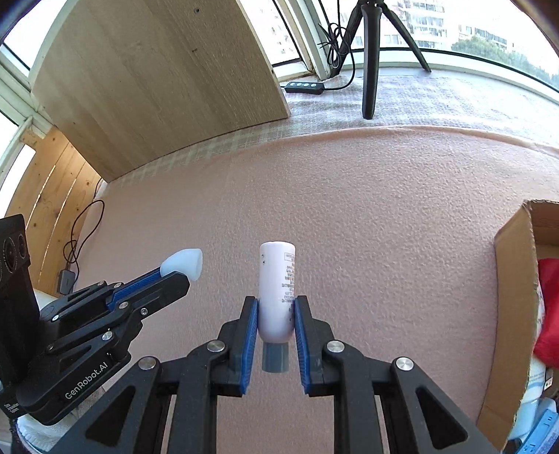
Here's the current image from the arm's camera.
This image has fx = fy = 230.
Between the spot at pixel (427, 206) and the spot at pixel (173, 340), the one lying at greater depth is the spot at pixel (173, 340).
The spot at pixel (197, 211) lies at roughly 27.1 centimetres from the camera.
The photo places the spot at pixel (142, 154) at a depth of 38.4 centimetres.
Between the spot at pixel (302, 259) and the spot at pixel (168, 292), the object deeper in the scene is the spot at pixel (302, 259).
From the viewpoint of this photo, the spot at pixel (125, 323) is 9.3 centimetres away.
